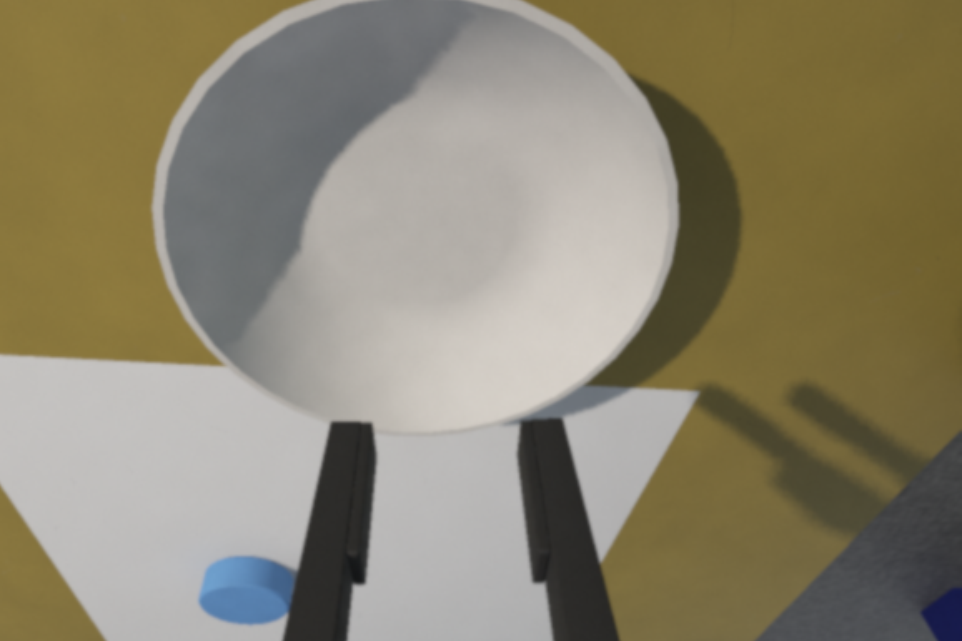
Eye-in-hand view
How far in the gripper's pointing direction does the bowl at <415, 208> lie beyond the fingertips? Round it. About 12 cm
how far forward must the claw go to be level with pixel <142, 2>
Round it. About 12 cm
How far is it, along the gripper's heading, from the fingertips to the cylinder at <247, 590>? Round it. About 10 cm
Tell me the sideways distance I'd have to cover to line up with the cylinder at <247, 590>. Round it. Left 12 cm
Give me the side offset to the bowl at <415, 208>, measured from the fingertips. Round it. Left 1 cm
